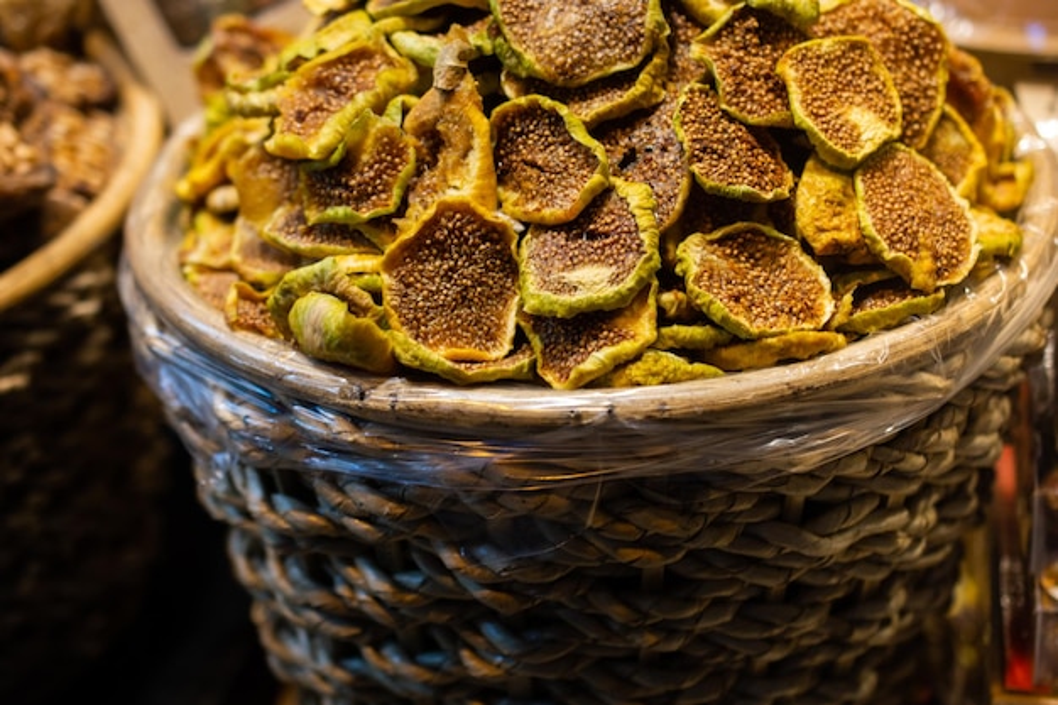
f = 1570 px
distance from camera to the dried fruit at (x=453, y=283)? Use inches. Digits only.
17.6
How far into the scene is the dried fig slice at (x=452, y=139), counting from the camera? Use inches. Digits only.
18.0
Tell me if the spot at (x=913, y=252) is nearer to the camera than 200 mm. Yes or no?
no
